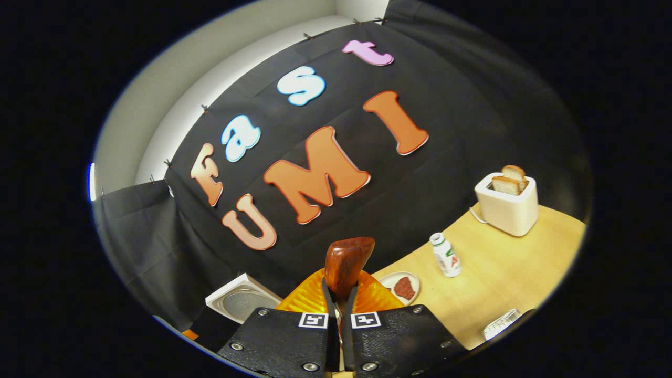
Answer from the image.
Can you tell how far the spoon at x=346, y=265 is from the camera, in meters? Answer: Roughly 0.091 m from the viewpoint.
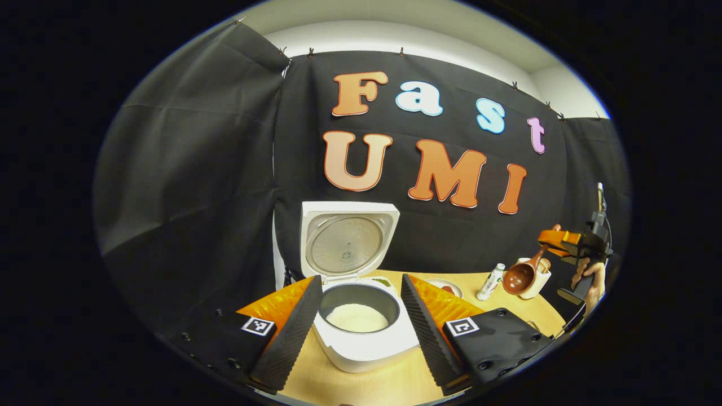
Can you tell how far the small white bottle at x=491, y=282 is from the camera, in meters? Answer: Roughly 0.502 m from the viewpoint.
